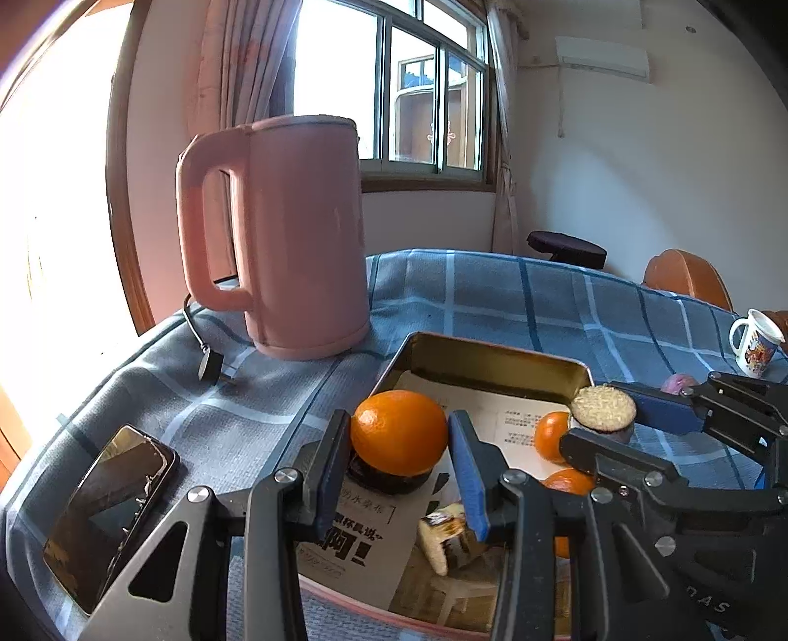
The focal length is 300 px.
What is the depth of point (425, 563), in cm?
12.5
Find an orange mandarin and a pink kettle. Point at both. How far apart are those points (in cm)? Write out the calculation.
Orange mandarin: pixel (399, 432), depth ≈ 10.6 cm
Pink kettle: pixel (296, 237), depth ≈ 23.9 cm
Gap in the image plane ≈ 14.9 cm
Depth gap = 23.9 − 10.6 = 13.3 cm
Total distance = √(gap in the image plane² + depth gap²) = √(14.9² + 13.3²) = 20.0 cm
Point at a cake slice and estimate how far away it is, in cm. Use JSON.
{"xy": [443, 535], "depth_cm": 11.5}
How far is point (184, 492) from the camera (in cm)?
14.6
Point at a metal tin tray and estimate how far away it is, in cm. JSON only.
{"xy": [493, 363], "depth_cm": 23.4}
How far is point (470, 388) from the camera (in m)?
0.25
